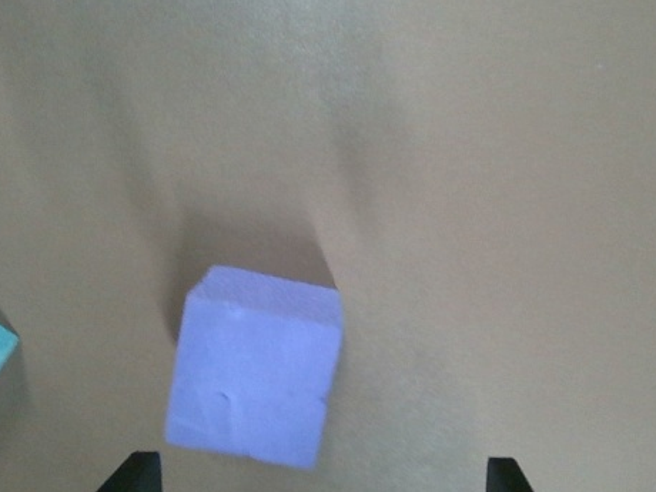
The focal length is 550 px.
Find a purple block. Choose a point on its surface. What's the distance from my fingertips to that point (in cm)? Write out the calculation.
Where the fingertips would meet: pixel (324, 486), depth: about 16.4 cm
Purple block: pixel (261, 335), depth: about 20.4 cm
Ahead = object depth - fingertip depth = 20.4 - 16.4 = 4.0 cm
Right of the fingertips: about -2.6 cm
Down from the fingertips: about -4.1 cm
Total distance = sqrt(ahead^2 + right^2 + down^2) = sqrt(4.0^2 + (-2.6)^2 + (-4.1)^2) = 6.3 cm
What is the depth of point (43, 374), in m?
0.259
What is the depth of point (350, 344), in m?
0.268
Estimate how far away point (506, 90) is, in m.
0.250
